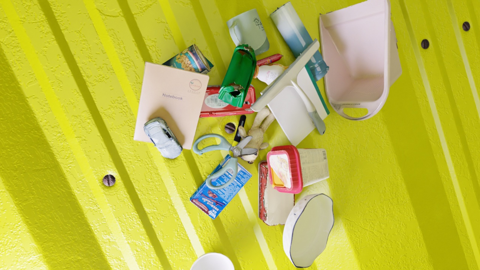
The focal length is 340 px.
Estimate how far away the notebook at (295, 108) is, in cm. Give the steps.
Edges: (305, 67), (295, 145)
Real size parallel to the image plane ≈ 21.1 cm
Size in pixels = √((305 − 295)² + (145 − 67)²) = 79 px
Distance from the camera = focal length × real size ÷ size in pixels = 340 × 21.1 ÷ 79 = 90.8 cm
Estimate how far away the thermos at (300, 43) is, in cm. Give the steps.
Edges: (278, 7), (321, 78)
Real size parallel to the image plane ≈ 22.2 cm
Size in pixels = √((321 − 278)² + (78 − 7)²) = 83 px
Distance from the camera = focal length × real size ÷ size in pixels = 340 × 22.2 ÷ 83 = 90.9 cm
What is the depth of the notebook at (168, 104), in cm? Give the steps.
Edges: (164, 65), (150, 143)
Real size parallel to the image plane ≈ 19.0 cm
Size in pixels = √((164 − 150)² + (143 − 65)²) = 79 px
Distance from the camera = focal length × real size ÷ size in pixels = 340 × 19.0 ÷ 79 = 81.8 cm
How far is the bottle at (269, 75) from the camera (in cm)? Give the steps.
Edges: (257, 67), (287, 67)
Real size parallel to the image plane ≈ 8.0 cm
Size in pixels = 287 − 257 = 30 px
Distance from the camera = focal length × real size ÷ size in pixels = 340 × 8.0 ÷ 30 = 90.7 cm
